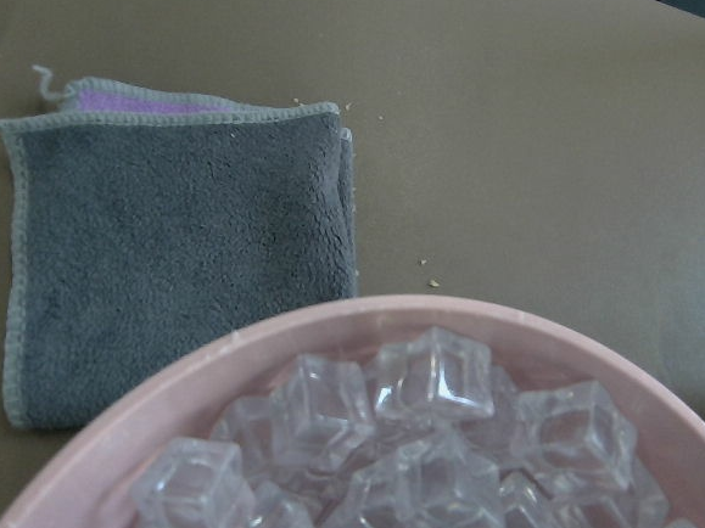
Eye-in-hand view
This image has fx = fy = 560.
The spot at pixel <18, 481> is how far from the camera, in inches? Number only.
7.5
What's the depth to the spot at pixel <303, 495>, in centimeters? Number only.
15.8
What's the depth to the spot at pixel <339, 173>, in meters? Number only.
0.239
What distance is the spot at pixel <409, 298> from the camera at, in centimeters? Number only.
13.6
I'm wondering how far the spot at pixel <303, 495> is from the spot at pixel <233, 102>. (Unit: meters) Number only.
0.158
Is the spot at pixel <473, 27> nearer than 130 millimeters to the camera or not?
No.
